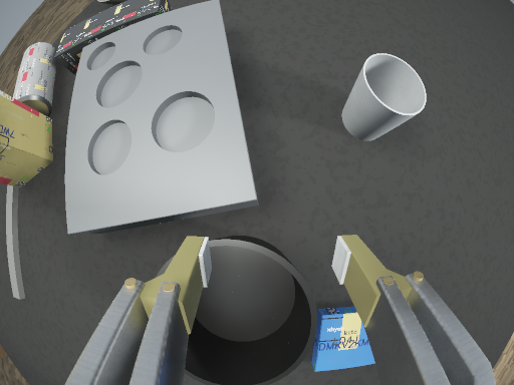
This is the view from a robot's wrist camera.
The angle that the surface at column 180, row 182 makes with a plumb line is 90°.
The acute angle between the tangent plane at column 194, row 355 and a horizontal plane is 89°.
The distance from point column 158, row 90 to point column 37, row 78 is 222 millimetres.
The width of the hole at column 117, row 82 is 53 millimetres.
